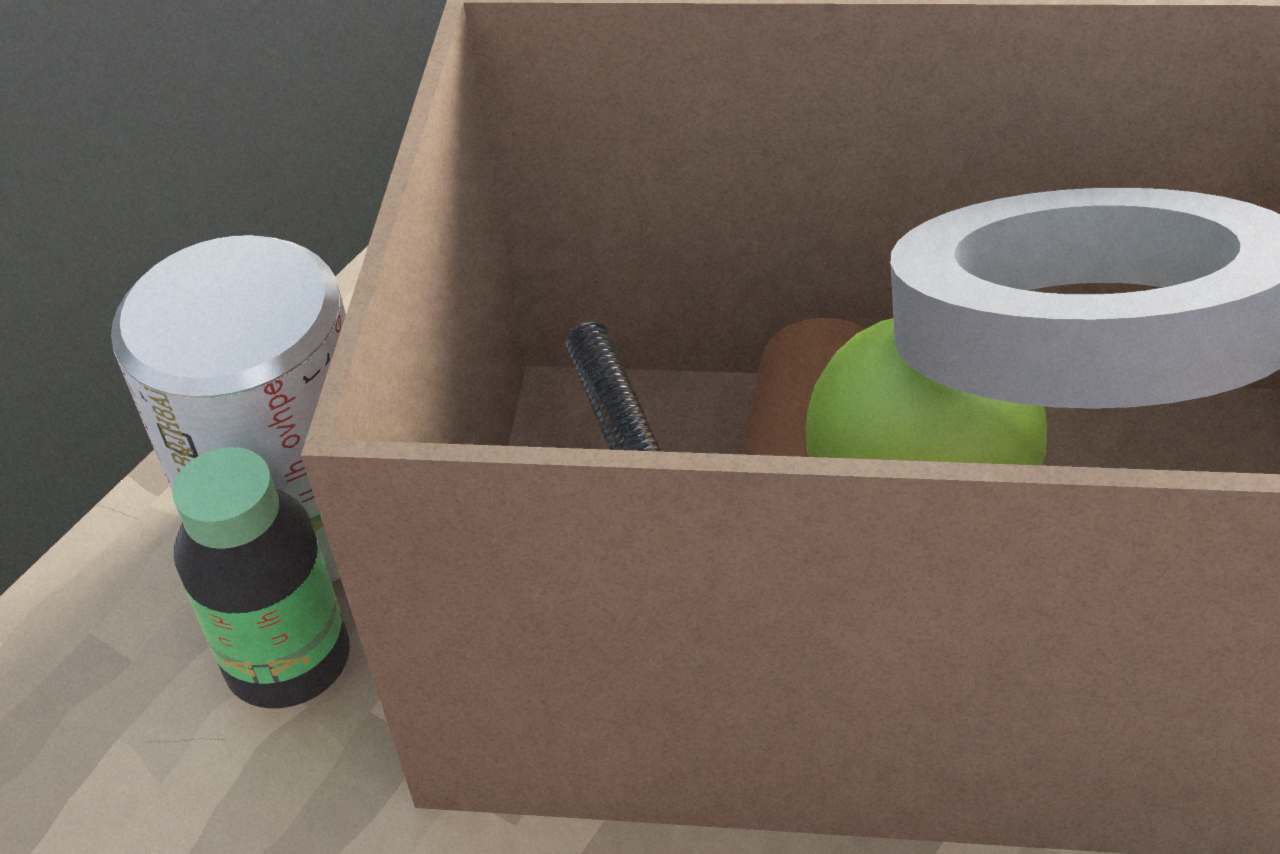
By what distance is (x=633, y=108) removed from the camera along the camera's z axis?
0.589 m

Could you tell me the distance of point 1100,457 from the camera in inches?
25.00

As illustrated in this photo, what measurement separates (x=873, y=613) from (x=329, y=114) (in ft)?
2.716

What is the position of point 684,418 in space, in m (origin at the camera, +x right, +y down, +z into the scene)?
(0.017, -0.003, 0.663)

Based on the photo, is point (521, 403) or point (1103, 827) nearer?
point (1103, 827)

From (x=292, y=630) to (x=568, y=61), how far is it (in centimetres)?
20.6

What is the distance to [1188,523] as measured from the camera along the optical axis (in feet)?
1.370

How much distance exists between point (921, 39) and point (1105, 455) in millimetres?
174

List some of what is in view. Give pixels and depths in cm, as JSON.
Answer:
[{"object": "bottle", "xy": [257, 581], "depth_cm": 54.4}]

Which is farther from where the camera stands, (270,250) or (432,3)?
(432,3)

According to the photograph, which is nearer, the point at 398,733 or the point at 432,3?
the point at 398,733

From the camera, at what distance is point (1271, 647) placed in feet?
1.474

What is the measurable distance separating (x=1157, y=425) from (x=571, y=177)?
0.232m

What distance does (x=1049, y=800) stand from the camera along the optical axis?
515 mm

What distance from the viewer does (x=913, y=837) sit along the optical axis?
540 millimetres

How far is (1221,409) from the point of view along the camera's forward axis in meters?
0.646

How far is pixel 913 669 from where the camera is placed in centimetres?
47.4

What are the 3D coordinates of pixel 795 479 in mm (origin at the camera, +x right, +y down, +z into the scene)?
(37, 13, 422)
